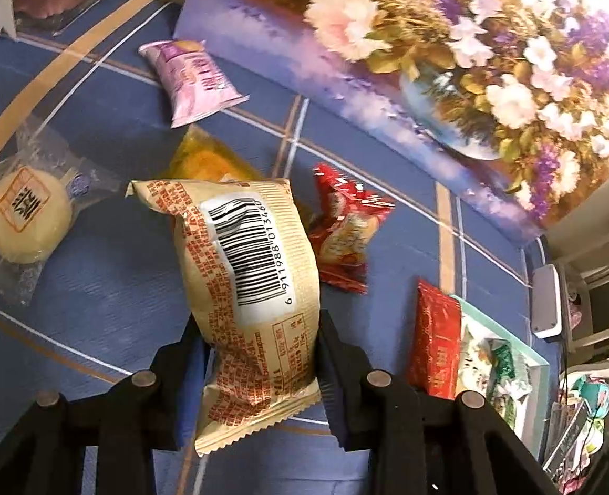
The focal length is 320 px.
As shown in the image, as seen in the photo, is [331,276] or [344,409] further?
[331,276]

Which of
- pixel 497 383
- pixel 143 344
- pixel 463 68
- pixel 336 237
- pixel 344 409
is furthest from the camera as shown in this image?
pixel 497 383

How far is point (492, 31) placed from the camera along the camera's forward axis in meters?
0.228

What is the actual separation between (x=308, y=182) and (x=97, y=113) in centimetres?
19.0

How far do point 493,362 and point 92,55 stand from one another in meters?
0.544

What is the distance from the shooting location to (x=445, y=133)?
0.333 m

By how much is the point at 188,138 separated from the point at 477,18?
0.966ft

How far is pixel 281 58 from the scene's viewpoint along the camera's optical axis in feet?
0.937

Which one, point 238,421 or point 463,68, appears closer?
point 238,421

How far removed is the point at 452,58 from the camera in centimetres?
26.2

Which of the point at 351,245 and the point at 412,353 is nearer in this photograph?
the point at 351,245

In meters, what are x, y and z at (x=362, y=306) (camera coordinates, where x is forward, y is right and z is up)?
(0.260, 0.048, -0.048)

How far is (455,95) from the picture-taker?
0.294 meters

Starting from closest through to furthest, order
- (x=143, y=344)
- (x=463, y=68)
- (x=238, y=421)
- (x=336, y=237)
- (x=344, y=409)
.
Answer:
(x=344, y=409) → (x=238, y=421) → (x=143, y=344) → (x=336, y=237) → (x=463, y=68)

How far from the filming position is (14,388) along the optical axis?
0.118 meters

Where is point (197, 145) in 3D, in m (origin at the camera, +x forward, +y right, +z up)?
(0.197, -0.069, 0.068)

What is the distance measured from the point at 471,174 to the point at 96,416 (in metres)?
0.435

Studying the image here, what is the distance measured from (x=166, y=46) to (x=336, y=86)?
17.5 cm

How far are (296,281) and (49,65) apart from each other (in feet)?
0.983

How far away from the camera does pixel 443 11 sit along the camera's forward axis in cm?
22.5

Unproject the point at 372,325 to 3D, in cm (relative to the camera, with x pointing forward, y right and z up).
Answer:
(25.9, 5.7, -6.4)

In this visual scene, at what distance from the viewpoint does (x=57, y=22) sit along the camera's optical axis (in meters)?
0.195

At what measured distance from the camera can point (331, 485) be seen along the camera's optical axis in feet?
0.635
